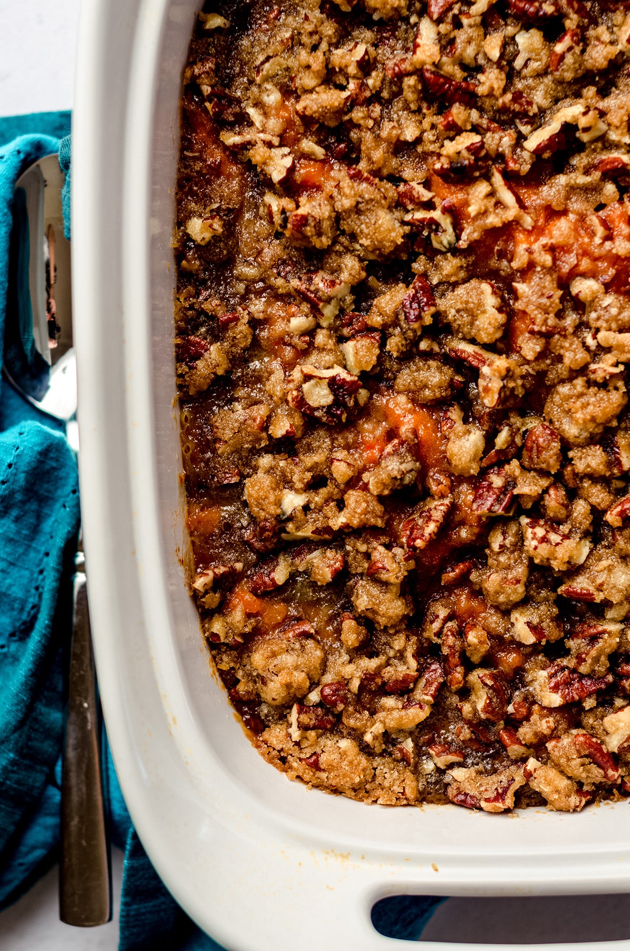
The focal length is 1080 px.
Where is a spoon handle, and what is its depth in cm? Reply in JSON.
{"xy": [82, 786], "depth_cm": 32.2}
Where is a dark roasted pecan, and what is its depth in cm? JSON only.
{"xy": [452, 654], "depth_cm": 27.8}
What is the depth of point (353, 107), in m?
0.27
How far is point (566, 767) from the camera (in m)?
0.28
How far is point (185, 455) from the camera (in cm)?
28.5
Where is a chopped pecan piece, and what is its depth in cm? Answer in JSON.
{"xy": [564, 685], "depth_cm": 27.6}
